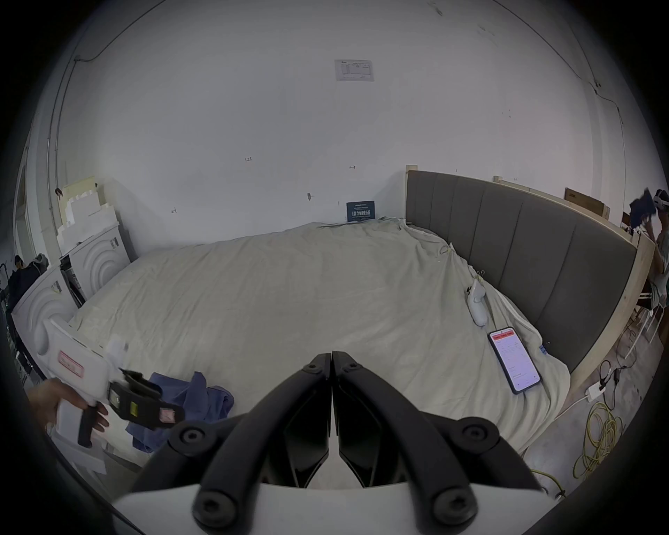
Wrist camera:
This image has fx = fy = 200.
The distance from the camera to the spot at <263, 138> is 0.94 meters.
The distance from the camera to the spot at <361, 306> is 0.50 meters.
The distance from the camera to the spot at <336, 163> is 1.06 meters.
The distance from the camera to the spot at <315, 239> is 0.92 meters.
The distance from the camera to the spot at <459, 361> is 0.32 meters.
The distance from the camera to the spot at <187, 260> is 0.88 meters.
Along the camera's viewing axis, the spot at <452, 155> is 1.05 meters out.
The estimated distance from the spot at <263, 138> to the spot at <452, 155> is 1.22 meters.
